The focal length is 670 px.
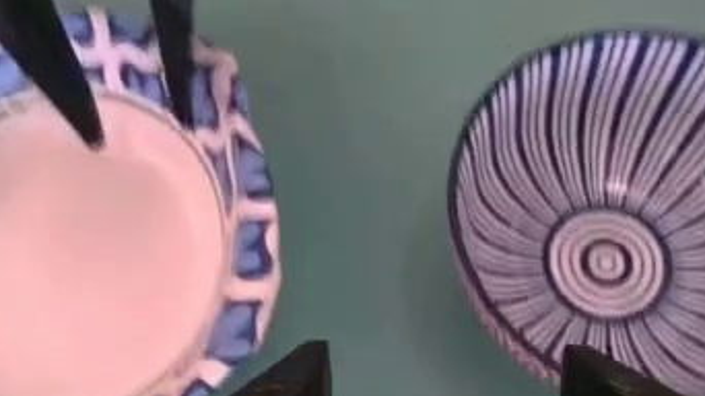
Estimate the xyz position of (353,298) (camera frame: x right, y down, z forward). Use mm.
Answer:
(1, 37, 248)

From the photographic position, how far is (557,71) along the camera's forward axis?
0.725ft

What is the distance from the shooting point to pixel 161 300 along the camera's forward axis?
24.9cm

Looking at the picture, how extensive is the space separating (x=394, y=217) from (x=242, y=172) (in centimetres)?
6.8

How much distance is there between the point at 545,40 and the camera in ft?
0.953

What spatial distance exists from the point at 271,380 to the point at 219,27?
246mm

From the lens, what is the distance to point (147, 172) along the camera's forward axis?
0.895ft

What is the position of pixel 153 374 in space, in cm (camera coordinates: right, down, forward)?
(-7.0, 6.2, 23.5)

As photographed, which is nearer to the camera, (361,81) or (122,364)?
(122,364)

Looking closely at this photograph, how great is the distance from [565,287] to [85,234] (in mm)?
181

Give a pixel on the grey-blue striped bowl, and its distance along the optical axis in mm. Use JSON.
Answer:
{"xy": [658, 211], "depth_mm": 238}

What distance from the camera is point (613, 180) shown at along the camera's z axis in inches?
9.67

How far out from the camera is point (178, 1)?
0.200 m

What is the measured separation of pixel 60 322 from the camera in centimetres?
25.0

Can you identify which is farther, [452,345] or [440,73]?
[440,73]

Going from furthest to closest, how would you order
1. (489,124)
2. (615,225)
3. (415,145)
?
(415,145) → (615,225) → (489,124)

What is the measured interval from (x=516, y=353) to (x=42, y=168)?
198 millimetres

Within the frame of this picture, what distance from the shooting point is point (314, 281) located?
0.829ft
